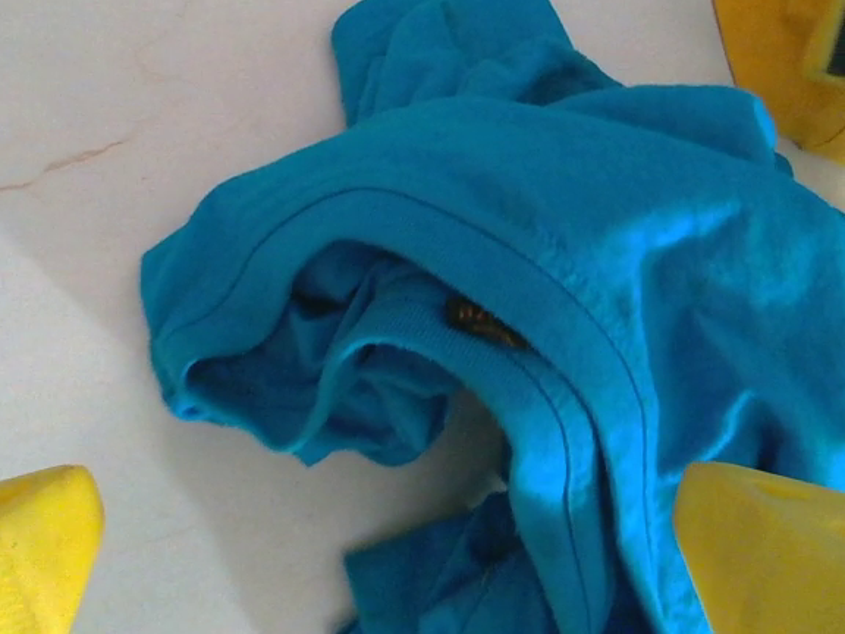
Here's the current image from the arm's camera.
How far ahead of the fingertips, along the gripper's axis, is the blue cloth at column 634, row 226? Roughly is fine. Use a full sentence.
The along-axis distance from the fingertips to the blue cloth at column 634, row 226 works out to 4 centimeters.
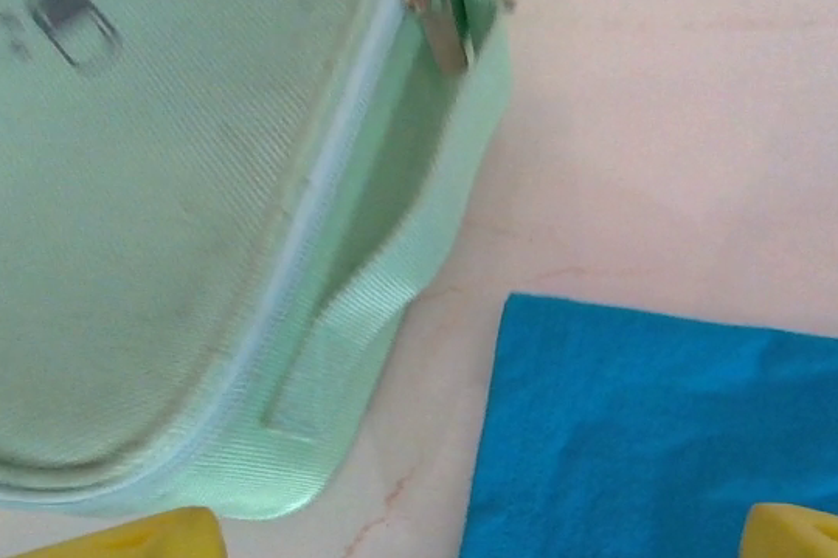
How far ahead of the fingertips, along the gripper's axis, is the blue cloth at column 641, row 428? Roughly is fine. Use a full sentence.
The along-axis distance from the fingertips to the blue cloth at column 641, row 428 works out to 8 centimeters.
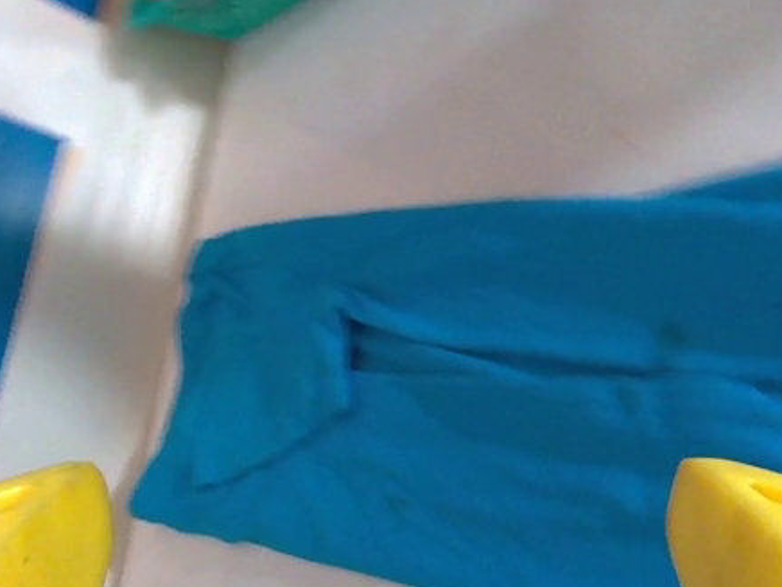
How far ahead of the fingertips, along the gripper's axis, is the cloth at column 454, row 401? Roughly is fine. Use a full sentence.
The along-axis distance from the fingertips to the cloth at column 454, row 401 works out to 25 centimeters.
